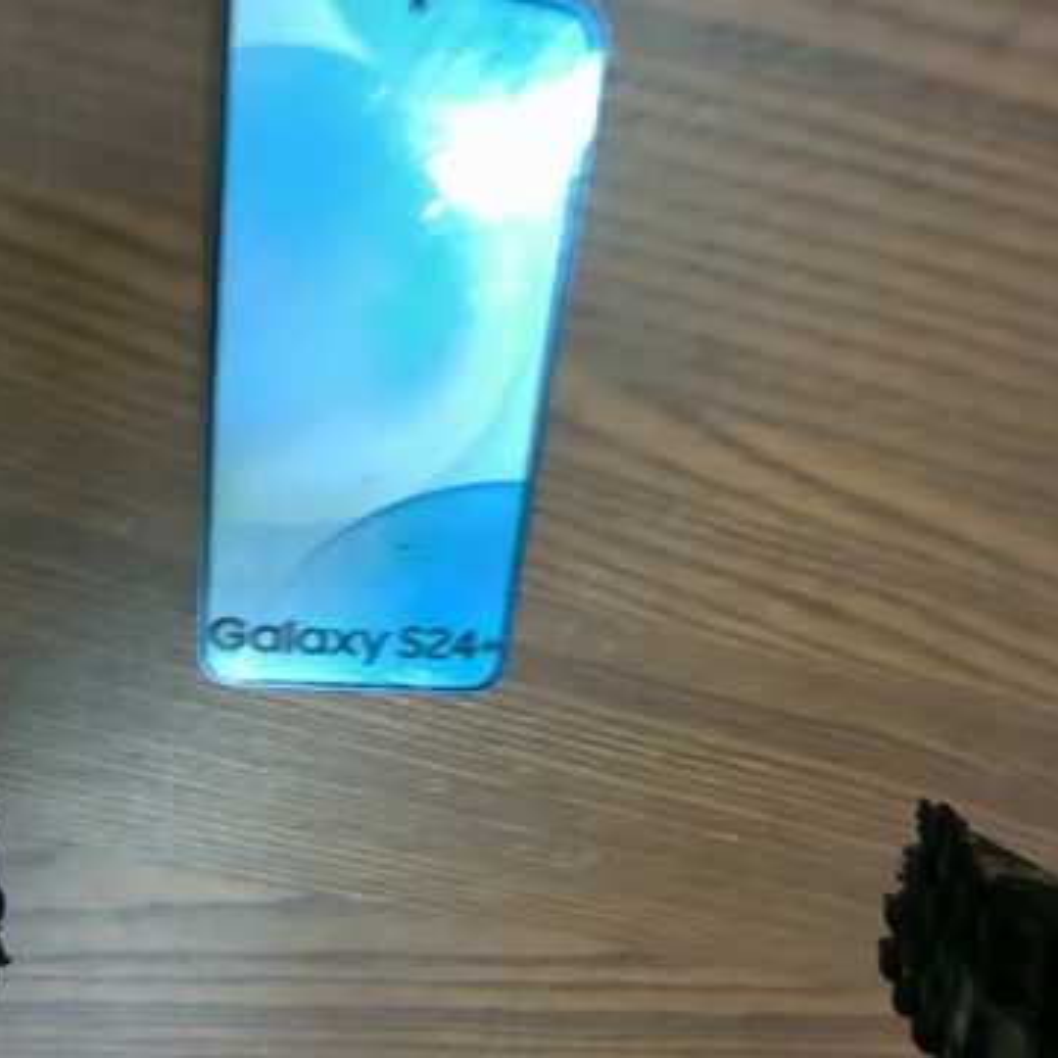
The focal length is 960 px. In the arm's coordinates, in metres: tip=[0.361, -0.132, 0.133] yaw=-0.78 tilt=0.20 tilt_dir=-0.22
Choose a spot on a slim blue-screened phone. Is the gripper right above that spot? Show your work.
Slim blue-screened phone: pixel (412, 104)
Spot straight below the gripper: (355, 480)
Offset right in the image ≈ 0.012 m
Offset up in the image ≈ 0.078 m
Image right, in the arm's axes = (cos(yaw), sin(yaw)) = (cos(-0.78), sin(-0.78)) = (0.711, -0.703)
Image up, in the arm's axes = (-sin(yaw), cos(yaw)) = (0.703, 0.711)
Move = offset right * image right + offset up * image up = 0.012 * (0.711, -0.703) + 0.078 * (0.703, 0.711) = (0.063, 0.047) m
Goal = tip + move = (0.361, -0.132) + (0.063, 0.047) = (0.424, -0.085) m
Length of the move = sqrt(0.063^2 + 0.047^2) = 0.079 m
Lined up (within 0.02 m)? 0.079 >= 0.02, so no
